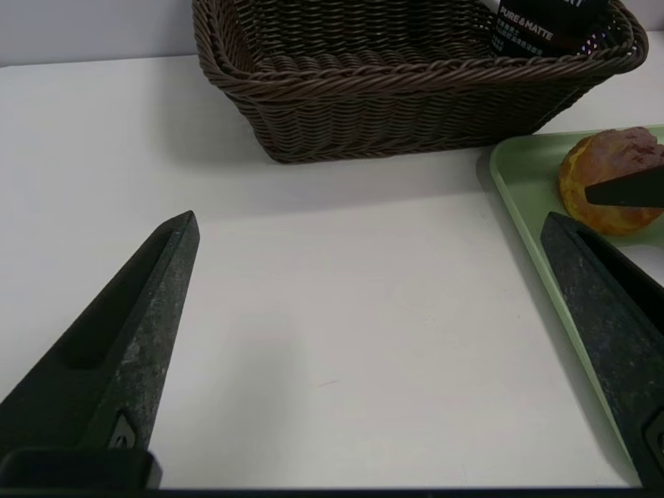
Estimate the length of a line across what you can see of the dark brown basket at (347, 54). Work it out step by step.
Physical span ≈ 26.0 cm
Edges: (204, 73), (621, 73)
Span in the image = 621 - 204 = 417 px
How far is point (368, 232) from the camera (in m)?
0.322
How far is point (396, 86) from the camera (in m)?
0.269
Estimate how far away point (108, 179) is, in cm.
34.7
